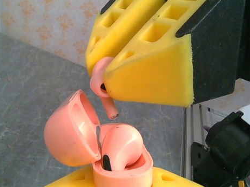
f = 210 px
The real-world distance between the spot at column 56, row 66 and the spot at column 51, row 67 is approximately 2.0 cm.
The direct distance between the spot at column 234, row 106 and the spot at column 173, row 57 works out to 67.0 cm.
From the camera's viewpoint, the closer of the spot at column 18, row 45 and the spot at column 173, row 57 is the spot at column 173, row 57.
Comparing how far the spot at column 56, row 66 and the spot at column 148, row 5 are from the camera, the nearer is the spot at column 148, row 5.
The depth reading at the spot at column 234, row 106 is 66.6 cm.
